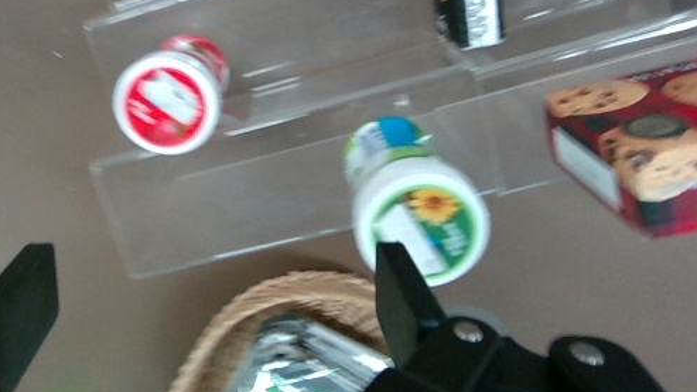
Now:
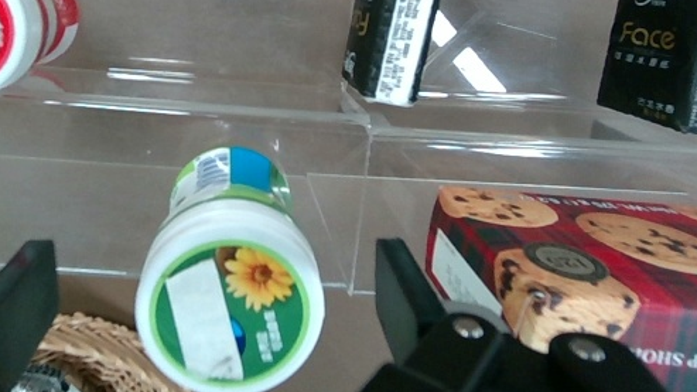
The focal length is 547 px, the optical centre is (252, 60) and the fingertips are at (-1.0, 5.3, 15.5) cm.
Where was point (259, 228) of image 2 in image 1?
[422, 174]
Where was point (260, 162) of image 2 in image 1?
[401, 124]
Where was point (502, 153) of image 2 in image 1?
[591, 51]
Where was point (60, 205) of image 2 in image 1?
[269, 198]
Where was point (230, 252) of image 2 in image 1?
[409, 195]
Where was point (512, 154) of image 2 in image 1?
[600, 49]
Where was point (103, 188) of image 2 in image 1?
[295, 178]
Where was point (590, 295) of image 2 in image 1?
[674, 147]
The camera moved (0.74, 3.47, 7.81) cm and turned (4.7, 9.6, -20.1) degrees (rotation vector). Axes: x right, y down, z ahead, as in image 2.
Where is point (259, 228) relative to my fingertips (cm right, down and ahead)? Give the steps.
In image 1: (422, 174)
Lens distortion: small
Corrected for the turn = (422, 174) rotated by (-4.7, -9.6, 20.1) degrees = (274, 253)
Shift in y = 253 - 228 = 25 px
Pixels from centre = 253 - 60 = 193 px
Depth = (focal length * move down - pixels from centre * move ahead) / shift = (547 * 3.47 - 193 * 7.81) / 25 = (1898.09 - 1507.33) / 25 = 390.76 / 25 = 15.6 cm
Right of the camera = (x - centre x) * depth / focal length = (259 - 252) * 15.6 / 547 = 0.2 cm
Down from the camera = (y - centre y) * depth / focal length = (228 - 60) * 15.6 / 547 = 4.8 cm
From the fingertips = (right, down, depth) - fingertips = (0.2, 4.8, 15.6) - (-1.0, 5.3, 15.5) = (1.2, -0.5, 0.1) cm
Between the fingers? yes
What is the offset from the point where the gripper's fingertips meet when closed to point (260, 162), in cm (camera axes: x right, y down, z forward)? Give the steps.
In image 1: (401, 124)
Lens distortion: small
Corrected for the turn = (401, 124) rotated by (-4.7, -9.6, 20.1) degrees = (271, 198)
Shift in y = 198 - 162 = 36 px
Pixels from centre = 198 - 60 = 138 px
Depth = (focal length * move down - pixels from centre * move ahead) / shift = (547 * 3.47 - 138 * 7.81) / 36 = (1898.09 - 1077.78) / 36 = 820.31 / 36 = 22.8 cm
Right of the camera = (x - centre x) * depth / focal length = (260 - 252) * 22.8 / 547 = 0.3 cm
Down from the camera = (y - centre y) * depth / focal length = (162 - 60) * 22.8 / 547 = 4.3 cm
From the fingertips = (right, down, depth) - fingertips = (0.3, 4.3, 22.8) - (-1.0, 5.3, 15.5) = (1.3, -1.0, 7.3) cm
Between the fingers? no
